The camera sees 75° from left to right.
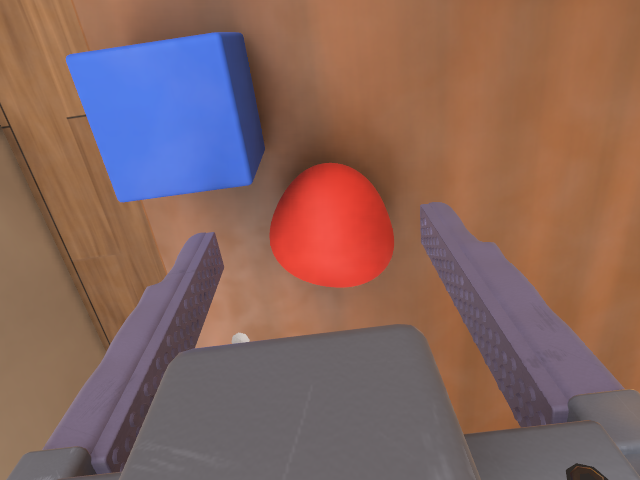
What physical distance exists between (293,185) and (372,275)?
0.05m

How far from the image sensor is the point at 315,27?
0.19 meters

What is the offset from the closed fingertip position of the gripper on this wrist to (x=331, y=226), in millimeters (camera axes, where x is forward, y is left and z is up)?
(7, -5, 4)

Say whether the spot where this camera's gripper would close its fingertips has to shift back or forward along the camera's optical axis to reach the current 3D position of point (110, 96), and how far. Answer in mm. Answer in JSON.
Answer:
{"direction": "back", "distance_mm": 20}

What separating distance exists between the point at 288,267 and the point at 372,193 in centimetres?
5.1

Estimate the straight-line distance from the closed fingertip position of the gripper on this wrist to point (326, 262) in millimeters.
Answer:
15

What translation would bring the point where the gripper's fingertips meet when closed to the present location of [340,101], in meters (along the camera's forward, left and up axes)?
(0.035, -0.010, 0.066)

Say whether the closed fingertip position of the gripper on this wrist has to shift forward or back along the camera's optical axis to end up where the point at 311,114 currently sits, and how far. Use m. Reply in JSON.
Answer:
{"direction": "forward", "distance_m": 0.038}

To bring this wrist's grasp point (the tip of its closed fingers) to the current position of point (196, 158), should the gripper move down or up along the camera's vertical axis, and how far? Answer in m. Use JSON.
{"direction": "up", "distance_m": 0.030}

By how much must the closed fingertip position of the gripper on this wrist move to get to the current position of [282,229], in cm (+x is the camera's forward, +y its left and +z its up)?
(2.0, 1.7, 0.3)

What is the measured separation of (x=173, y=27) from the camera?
0.19m

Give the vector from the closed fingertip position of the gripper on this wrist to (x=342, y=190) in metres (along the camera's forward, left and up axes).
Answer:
(0.011, -0.010, 0.020)

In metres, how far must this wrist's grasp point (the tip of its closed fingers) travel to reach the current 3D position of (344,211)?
0.02

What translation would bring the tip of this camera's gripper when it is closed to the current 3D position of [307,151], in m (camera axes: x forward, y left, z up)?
(0.046, 0.006, 0.044)

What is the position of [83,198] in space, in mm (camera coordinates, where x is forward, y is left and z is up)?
(1084, 613, 108)

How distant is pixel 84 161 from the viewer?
3.415 feet

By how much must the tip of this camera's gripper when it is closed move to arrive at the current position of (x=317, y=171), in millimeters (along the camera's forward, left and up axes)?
(18, 1, 29)

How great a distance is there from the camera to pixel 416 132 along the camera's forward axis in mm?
212

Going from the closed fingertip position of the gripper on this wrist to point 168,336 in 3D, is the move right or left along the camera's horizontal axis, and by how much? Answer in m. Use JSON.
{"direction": "left", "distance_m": 0.040}

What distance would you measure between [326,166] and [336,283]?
5.3cm
